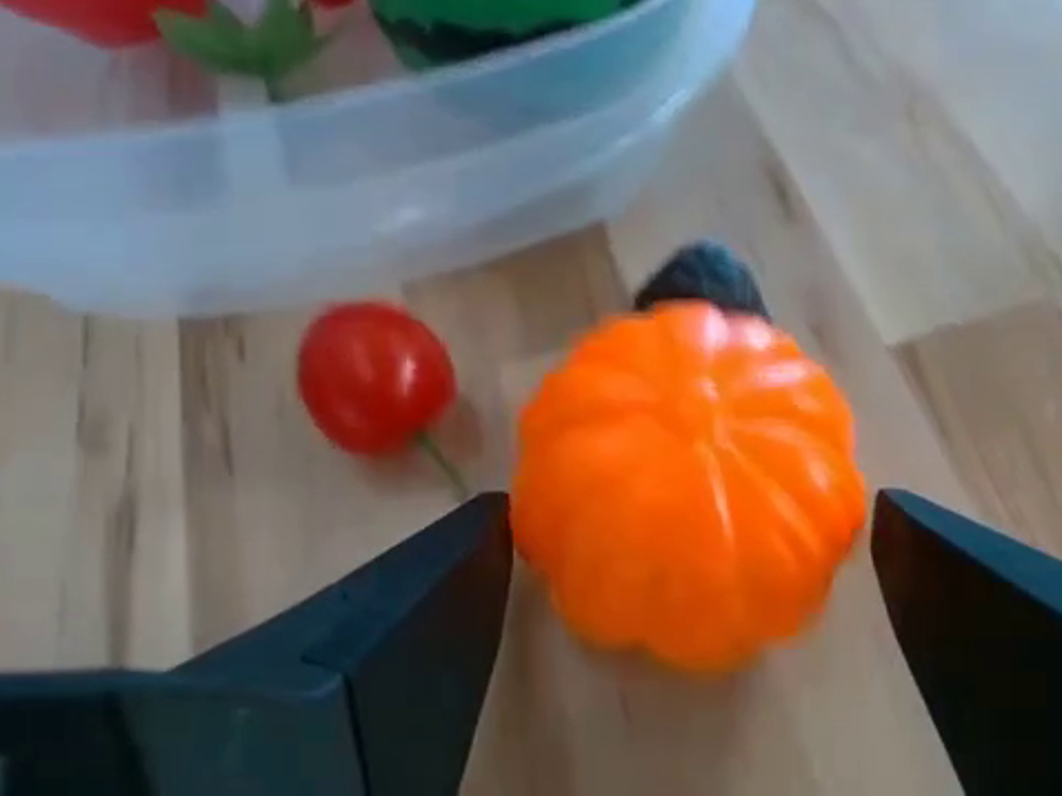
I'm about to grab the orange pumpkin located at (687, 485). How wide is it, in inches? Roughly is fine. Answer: 2
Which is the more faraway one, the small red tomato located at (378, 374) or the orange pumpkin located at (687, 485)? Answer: small red tomato
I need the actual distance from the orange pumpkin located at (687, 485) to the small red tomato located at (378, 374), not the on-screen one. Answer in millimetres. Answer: 58
